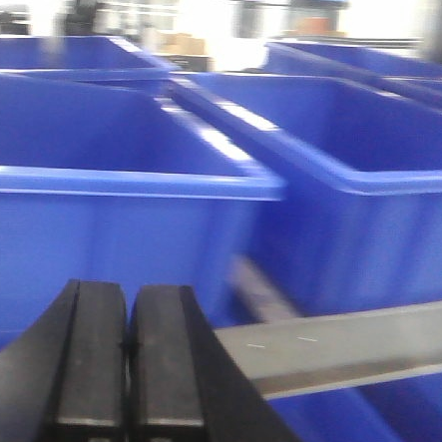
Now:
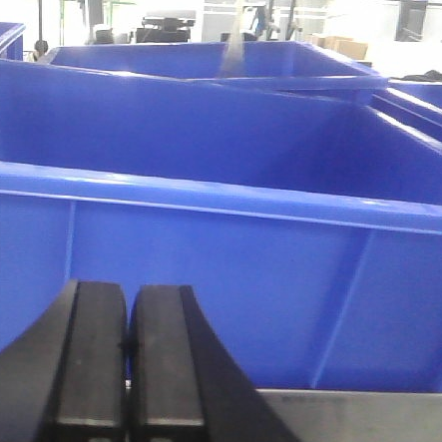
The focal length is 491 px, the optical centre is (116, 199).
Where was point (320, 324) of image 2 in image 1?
hidden
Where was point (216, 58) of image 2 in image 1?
[40, 51]
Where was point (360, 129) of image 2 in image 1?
[150, 114]
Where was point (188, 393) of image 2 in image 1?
on the gripper
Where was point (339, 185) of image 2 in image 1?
[138, 164]
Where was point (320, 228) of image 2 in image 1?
[67, 197]
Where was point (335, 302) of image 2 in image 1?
[93, 261]
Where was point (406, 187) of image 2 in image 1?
[177, 161]
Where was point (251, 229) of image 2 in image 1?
[6, 202]
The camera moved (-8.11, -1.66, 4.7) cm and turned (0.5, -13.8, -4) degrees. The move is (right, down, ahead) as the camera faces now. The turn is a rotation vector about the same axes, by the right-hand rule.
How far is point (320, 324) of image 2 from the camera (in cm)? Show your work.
Match in image 1: hidden, so can't triangulate
Depth by eye ≈ 36.1 cm
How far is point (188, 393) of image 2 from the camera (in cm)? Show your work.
Match in image 1: it moves with the camera, so can't triangulate
Depth by eye ≈ 7.9 cm
